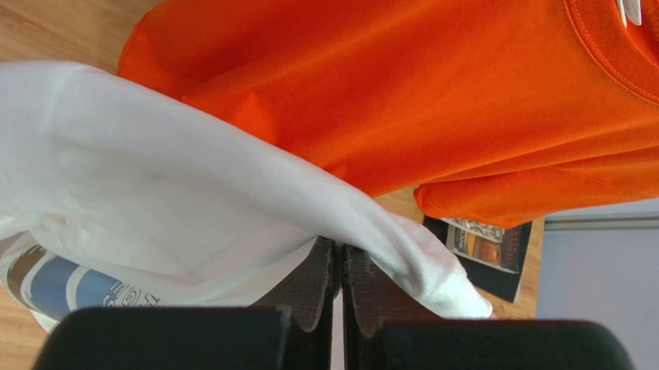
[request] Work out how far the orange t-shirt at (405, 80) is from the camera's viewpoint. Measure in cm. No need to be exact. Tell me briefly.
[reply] Maybe 29 cm.
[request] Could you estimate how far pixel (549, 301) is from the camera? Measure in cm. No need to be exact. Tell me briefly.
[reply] The camera is 92 cm from pixel (549, 301).
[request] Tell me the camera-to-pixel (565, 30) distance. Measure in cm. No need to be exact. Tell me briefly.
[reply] Pixel (565, 30) sits about 22 cm away.
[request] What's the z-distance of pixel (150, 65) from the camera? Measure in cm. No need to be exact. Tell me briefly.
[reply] I'd estimate 40 cm.
